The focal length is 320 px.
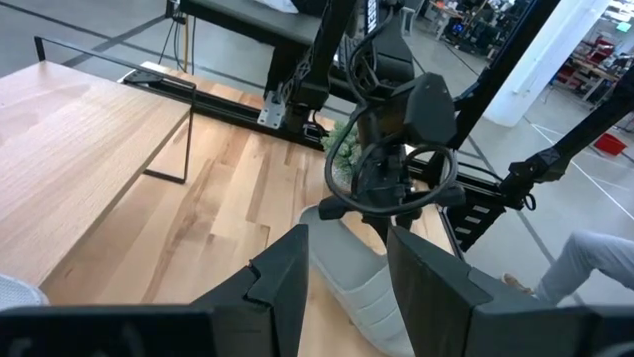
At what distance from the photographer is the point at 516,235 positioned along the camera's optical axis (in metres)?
2.301

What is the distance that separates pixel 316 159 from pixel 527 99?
4.071 m

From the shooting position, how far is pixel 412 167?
81.4 centimetres

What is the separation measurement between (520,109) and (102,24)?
176.20 inches

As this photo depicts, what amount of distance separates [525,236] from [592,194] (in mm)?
1736

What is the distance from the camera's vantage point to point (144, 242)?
0.433 m

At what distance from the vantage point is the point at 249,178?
60.1 cm

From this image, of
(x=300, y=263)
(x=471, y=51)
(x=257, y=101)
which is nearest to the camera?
(x=300, y=263)

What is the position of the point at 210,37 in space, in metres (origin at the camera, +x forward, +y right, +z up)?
(3.382, -1.110, 1.470)

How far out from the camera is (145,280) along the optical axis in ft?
1.290

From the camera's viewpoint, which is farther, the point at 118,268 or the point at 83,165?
the point at 118,268

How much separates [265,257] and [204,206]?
467 millimetres

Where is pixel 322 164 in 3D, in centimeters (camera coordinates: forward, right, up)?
(71.3, 1.2, 3.1)

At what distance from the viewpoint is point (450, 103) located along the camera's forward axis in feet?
1.119

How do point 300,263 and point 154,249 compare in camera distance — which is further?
point 154,249

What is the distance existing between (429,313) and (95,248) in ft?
1.487

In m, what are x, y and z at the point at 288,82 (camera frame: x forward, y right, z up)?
(0.725, -0.063, 0.214)

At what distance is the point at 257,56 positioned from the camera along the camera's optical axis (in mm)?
3384

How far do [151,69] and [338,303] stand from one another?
666 millimetres

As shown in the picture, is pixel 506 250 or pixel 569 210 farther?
pixel 569 210

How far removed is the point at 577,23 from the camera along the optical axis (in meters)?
3.300

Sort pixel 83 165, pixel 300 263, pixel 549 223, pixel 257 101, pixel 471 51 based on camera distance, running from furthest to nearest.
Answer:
pixel 471 51
pixel 549 223
pixel 257 101
pixel 83 165
pixel 300 263

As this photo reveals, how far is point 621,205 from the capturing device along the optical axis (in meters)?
3.346
